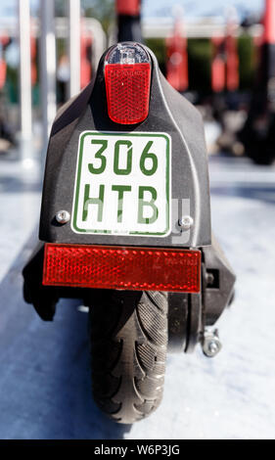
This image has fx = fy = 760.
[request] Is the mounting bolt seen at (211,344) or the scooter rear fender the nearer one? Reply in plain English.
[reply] It's the scooter rear fender.
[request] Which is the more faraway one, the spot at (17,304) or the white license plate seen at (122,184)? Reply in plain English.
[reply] The spot at (17,304) is the farther one.
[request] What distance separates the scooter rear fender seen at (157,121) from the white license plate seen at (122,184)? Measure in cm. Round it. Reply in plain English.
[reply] Best guess: 4 cm.
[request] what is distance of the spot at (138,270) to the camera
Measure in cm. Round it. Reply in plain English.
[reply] Close to 42 cm.
